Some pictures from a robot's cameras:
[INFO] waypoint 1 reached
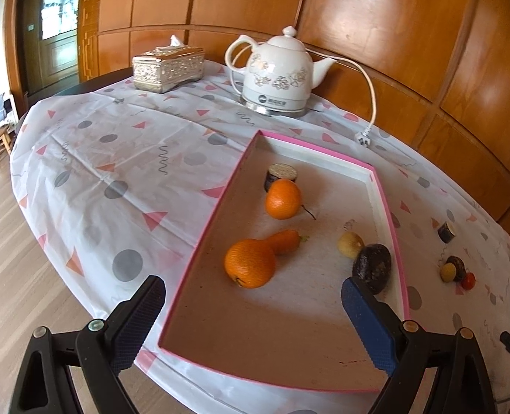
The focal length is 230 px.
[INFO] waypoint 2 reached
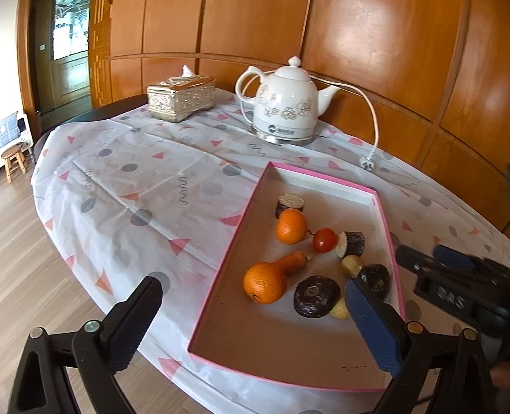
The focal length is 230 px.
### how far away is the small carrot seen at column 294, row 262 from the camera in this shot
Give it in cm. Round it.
22 cm.

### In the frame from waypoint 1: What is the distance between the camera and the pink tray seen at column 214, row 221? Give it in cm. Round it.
20 cm.

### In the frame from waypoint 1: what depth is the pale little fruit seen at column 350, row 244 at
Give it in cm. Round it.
21 cm.

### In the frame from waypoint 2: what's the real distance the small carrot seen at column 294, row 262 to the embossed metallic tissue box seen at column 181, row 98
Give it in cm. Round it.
49 cm.

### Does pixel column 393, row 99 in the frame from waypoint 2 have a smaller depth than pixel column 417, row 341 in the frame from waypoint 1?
No.

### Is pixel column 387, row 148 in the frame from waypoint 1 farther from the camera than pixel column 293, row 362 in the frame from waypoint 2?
Yes.

